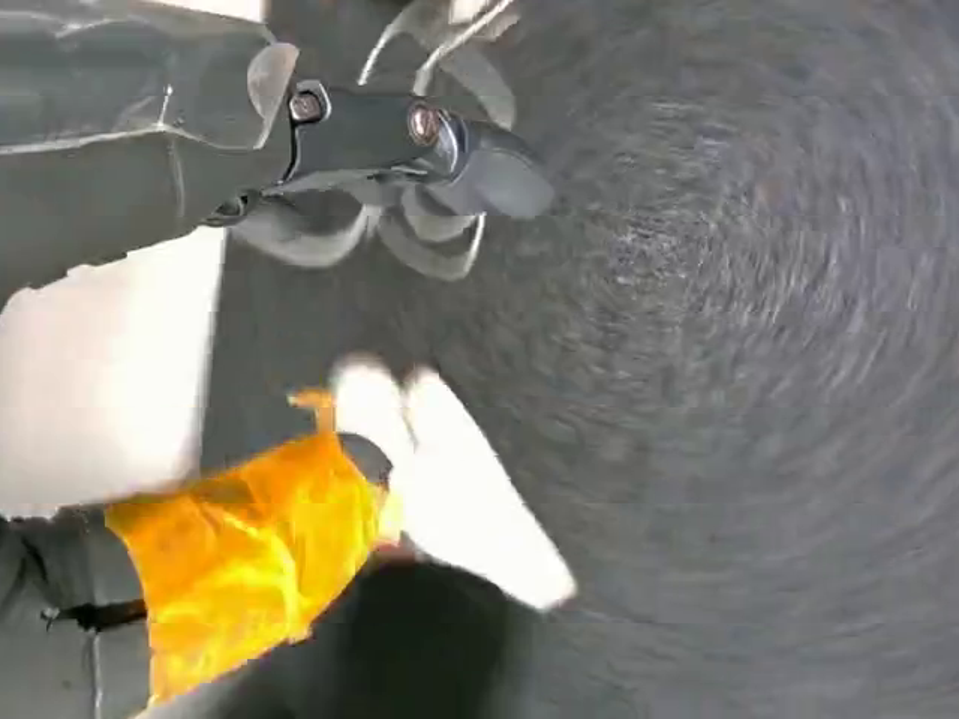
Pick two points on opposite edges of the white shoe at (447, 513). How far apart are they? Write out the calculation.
Real size ≈ 11.8 cm
Edge pixels: (410, 537), (506, 476)
Apparent size = √((506 − 410)² + (537 − 476)²) = 114 px
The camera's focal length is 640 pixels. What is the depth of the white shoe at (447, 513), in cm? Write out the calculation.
Depth = focal length × real size ÷ apparent size = 640 × 11.8 ÷ 114 = 66.2 cm
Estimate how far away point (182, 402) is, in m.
1.058
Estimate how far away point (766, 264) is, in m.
0.558
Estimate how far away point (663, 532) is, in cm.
62.1
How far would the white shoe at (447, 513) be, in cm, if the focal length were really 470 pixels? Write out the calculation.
Depth = focal length × real size ÷ apparent size = 470 × 11.8 ÷ 114 = 48.6 cm
